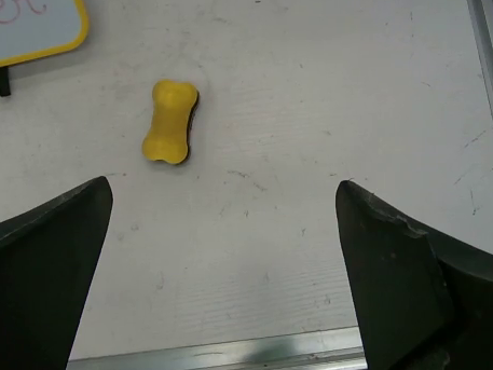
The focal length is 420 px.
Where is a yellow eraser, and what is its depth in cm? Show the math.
Position in the image: (166, 142)
Edges: (163, 160), (177, 82)
Size in pixels = sqrt((177 - 163)^2 + (160 - 82)^2) = 79 px
Actual size ≈ 6.9 cm
Distance from the camera = focal length * actual size / size in pixels = 420 * 6.9 / 79 = 36.7 cm
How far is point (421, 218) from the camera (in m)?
0.37
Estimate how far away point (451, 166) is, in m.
0.37
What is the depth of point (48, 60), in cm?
40.0
